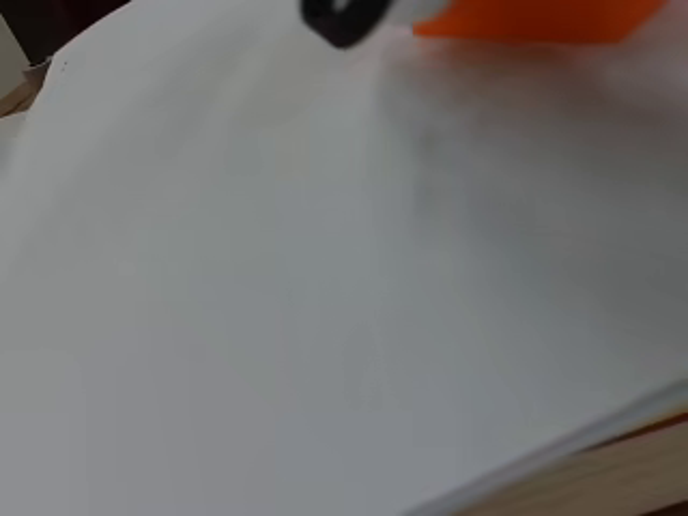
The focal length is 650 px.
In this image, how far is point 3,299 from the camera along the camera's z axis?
310mm

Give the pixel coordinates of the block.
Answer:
(538, 20)

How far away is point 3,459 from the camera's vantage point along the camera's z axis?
229mm
